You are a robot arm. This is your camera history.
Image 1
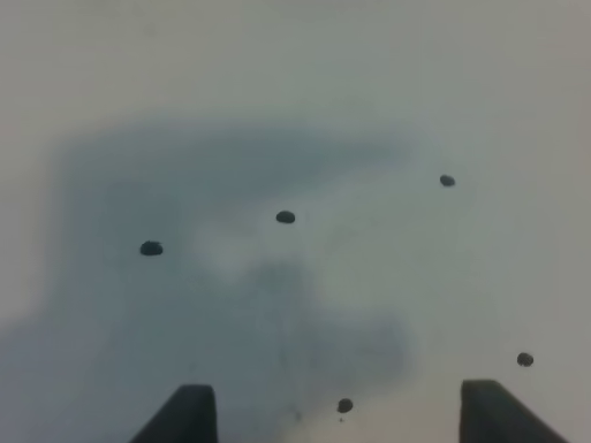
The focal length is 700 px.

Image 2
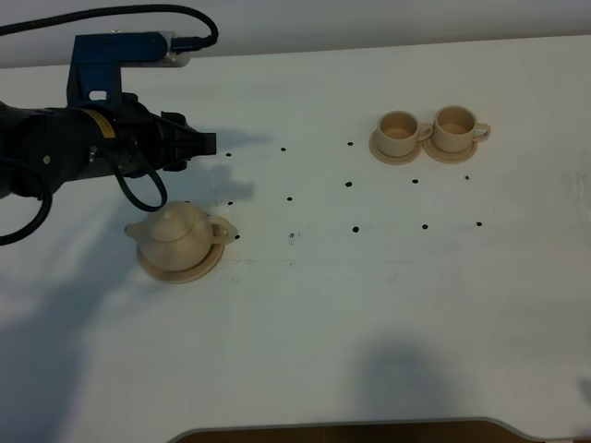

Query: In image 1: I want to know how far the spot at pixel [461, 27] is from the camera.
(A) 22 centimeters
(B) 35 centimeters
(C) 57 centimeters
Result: B
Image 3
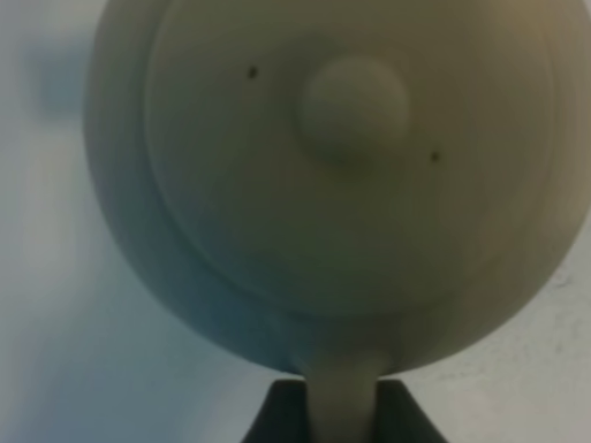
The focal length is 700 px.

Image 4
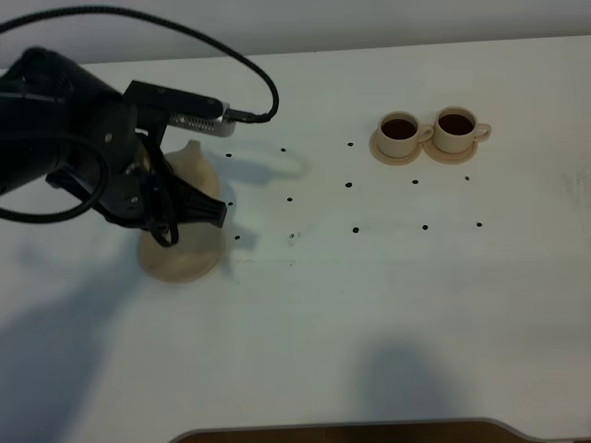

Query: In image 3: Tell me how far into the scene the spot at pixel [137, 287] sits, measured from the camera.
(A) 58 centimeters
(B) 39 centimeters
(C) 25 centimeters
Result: C
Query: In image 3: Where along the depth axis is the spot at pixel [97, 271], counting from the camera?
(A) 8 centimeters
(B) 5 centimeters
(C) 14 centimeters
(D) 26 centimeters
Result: D
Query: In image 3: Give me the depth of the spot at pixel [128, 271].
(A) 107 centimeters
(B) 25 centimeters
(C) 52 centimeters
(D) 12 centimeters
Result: B
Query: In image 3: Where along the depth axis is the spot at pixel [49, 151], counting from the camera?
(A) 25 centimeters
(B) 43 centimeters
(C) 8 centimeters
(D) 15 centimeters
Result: A
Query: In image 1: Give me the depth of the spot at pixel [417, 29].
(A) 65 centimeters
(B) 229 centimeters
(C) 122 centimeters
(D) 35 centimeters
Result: D
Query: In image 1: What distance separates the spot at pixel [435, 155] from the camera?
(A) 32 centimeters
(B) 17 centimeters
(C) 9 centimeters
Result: A
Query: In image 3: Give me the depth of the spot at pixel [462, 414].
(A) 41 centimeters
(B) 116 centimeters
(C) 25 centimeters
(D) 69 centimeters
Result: C
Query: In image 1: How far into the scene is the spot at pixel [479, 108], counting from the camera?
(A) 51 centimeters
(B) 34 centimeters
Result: B
